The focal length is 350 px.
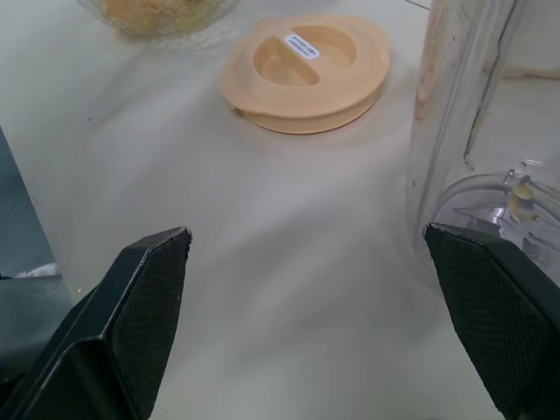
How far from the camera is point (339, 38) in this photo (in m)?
0.29

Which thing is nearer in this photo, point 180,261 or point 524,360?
point 524,360

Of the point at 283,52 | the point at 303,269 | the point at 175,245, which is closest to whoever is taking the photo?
the point at 175,245

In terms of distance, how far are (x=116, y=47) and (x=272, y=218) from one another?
0.898 ft

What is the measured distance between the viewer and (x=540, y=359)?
0.192 ft

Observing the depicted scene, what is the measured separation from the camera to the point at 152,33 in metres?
0.35

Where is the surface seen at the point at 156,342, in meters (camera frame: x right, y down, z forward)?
(-0.025, 0.027, 0.072)

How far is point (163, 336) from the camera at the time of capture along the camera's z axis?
76mm

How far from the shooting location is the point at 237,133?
259mm

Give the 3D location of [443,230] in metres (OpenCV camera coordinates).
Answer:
(0.044, 0.005, 0.093)

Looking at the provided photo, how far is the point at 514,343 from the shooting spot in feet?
0.21

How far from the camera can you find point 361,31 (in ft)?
0.91

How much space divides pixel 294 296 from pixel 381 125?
13.6cm

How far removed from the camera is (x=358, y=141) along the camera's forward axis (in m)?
0.24

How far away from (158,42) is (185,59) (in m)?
0.05

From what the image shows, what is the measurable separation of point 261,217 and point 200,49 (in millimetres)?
203

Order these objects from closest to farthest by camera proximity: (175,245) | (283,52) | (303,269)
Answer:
1. (175,245)
2. (303,269)
3. (283,52)

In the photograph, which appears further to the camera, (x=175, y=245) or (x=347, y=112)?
(x=347, y=112)

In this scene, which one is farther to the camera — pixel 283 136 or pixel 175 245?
pixel 283 136

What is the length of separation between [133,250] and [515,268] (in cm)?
7.8

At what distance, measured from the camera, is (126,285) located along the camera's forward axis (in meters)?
0.07

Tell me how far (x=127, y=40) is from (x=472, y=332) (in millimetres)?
398

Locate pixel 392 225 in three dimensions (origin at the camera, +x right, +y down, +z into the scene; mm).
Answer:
(65, 8, 197)
